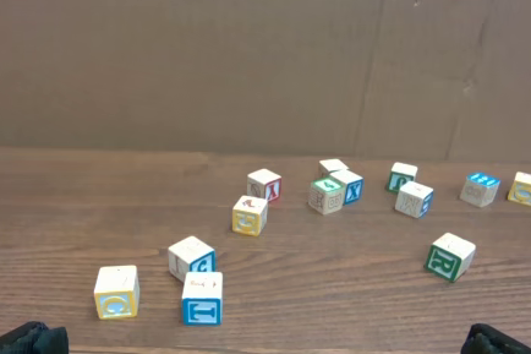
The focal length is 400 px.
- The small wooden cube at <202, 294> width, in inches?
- I'd estimate 1.2 inches.
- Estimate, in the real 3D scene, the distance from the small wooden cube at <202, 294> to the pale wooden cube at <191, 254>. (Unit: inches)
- Roughly 2.0 inches.
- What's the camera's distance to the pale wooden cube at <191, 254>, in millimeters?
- Roughly 346 millimeters from the viewpoint.
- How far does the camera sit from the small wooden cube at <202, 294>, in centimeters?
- It's about 30.5 centimeters away.
